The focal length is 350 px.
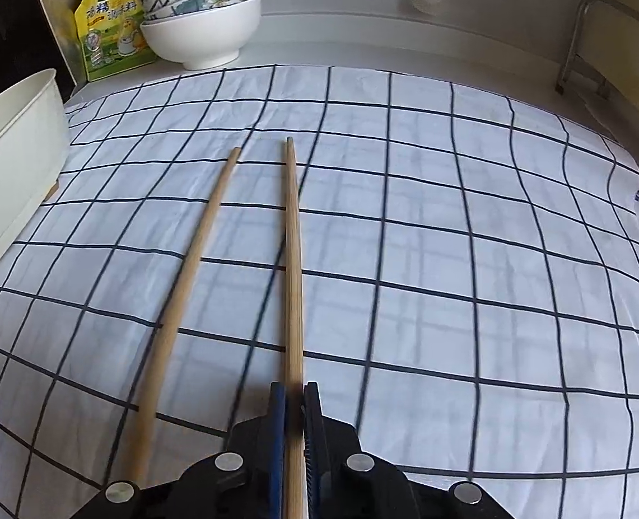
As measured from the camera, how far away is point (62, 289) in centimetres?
15.3

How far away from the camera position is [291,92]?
0.824 feet

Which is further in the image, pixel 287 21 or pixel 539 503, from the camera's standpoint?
pixel 287 21

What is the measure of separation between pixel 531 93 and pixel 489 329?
34.1 cm

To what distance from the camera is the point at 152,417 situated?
11.4 centimetres

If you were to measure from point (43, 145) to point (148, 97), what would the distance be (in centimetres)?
11.9

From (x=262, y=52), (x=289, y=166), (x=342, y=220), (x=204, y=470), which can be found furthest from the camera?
(x=262, y=52)

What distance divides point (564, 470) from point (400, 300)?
10.8 cm

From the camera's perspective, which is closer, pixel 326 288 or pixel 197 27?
pixel 326 288

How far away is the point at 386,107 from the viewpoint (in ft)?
0.78

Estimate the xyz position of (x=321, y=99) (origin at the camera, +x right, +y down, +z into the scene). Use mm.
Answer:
(4, -124, 246)

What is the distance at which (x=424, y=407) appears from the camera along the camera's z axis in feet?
0.39

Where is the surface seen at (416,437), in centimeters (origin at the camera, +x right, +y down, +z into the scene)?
(3.7, 6.4, 11.1)

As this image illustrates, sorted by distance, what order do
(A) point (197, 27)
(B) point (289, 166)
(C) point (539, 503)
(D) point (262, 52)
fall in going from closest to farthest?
1. (C) point (539, 503)
2. (B) point (289, 166)
3. (A) point (197, 27)
4. (D) point (262, 52)

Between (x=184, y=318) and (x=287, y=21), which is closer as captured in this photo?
(x=184, y=318)

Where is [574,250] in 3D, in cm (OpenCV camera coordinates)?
(15.3, -1.3, 16.5)

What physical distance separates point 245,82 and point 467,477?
30.3 centimetres

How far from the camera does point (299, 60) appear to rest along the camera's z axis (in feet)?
1.09

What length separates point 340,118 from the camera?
0.777ft

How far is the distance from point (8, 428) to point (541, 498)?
24.9cm

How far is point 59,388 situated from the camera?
0.388 ft

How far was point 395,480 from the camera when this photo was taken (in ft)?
0.21

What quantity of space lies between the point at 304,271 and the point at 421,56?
0.34m
